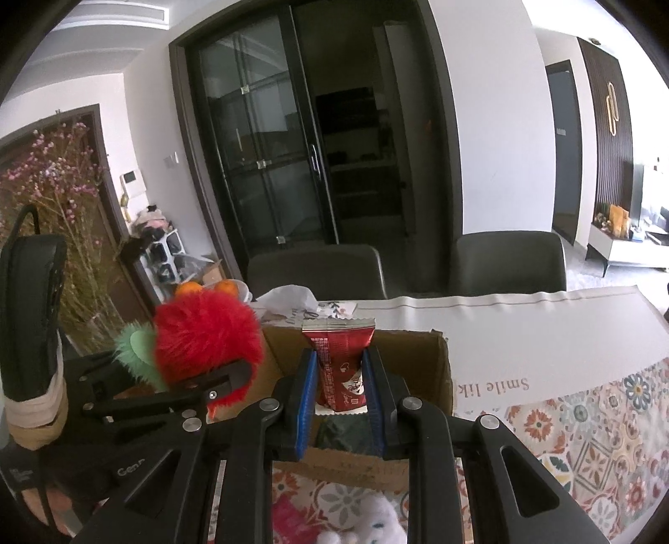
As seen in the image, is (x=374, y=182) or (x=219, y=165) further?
(x=374, y=182)

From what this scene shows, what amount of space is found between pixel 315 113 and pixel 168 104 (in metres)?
1.022

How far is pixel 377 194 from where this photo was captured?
294.0 centimetres

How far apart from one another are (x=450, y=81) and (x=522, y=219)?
2.720 ft

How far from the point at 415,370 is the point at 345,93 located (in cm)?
324.3

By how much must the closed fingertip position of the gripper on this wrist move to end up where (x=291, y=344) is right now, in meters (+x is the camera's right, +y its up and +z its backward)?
(-0.063, -0.038, -0.205)

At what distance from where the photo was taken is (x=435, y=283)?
170.9 cm

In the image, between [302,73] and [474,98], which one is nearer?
[474,98]

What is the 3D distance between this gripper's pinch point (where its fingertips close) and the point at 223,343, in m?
0.066

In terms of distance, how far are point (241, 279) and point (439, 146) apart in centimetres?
161.8

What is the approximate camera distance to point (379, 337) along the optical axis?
11.41 inches

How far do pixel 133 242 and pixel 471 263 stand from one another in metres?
1.999

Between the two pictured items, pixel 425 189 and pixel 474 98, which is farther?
pixel 425 189

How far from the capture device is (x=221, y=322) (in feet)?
0.444

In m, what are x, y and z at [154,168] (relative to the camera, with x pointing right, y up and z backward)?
(-1.330, 0.867, -1.361)

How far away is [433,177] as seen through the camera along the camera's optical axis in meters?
1.337

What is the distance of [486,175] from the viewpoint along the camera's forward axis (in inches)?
41.78

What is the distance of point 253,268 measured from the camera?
68.2cm

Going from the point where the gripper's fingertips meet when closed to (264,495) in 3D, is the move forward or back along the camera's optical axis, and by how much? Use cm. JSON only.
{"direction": "back", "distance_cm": 8.5}

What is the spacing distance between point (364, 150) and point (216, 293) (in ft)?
10.567

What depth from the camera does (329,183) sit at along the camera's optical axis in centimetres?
140.0

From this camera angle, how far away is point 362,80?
2311mm

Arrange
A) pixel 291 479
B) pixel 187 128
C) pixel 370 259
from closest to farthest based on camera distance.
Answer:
pixel 291 479, pixel 370 259, pixel 187 128

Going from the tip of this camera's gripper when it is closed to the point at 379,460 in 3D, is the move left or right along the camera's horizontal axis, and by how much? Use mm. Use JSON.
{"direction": "right", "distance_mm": 31}

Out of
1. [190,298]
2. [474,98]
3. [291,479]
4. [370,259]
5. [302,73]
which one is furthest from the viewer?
[302,73]

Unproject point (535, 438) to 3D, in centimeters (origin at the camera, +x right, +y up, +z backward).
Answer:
(28.3, -21.5, -23.9)

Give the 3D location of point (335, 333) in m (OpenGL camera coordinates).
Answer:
(-0.001, -0.021, -0.117)
